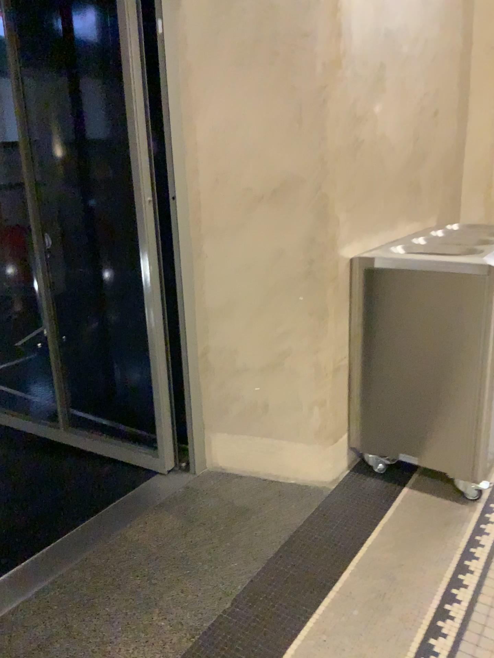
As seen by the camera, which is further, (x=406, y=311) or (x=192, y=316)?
(x=192, y=316)

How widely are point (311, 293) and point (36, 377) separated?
203cm

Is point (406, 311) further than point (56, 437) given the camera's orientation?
No

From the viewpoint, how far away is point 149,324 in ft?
7.89

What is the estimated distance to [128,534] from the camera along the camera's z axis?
2.14 m

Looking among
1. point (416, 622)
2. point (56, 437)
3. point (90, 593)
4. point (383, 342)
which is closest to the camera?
point (416, 622)

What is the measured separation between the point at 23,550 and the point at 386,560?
135cm

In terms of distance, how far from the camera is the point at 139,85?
6.92 ft

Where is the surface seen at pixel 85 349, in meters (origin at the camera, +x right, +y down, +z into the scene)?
(-0.82, 0.14, 2.79)

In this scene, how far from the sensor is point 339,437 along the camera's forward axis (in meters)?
2.39

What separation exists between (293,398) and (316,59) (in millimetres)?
1337

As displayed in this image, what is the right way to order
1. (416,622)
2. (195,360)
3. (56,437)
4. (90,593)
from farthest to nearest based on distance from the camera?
1. (56,437)
2. (195,360)
3. (90,593)
4. (416,622)

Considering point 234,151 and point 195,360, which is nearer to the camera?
point 234,151

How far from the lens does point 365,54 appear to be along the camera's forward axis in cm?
209

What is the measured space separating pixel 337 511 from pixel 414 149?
5.76ft

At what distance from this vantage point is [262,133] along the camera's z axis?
209 centimetres

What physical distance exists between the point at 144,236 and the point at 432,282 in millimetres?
1167

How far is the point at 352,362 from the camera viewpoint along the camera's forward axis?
7.60 ft

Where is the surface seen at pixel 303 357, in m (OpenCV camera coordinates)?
(0.24, 0.15, 2.30)

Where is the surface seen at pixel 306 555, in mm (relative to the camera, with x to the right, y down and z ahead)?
(218, 846, 1982)

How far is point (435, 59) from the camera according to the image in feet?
9.02

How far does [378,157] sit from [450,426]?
3.84 feet

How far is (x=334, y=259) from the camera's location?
216 centimetres
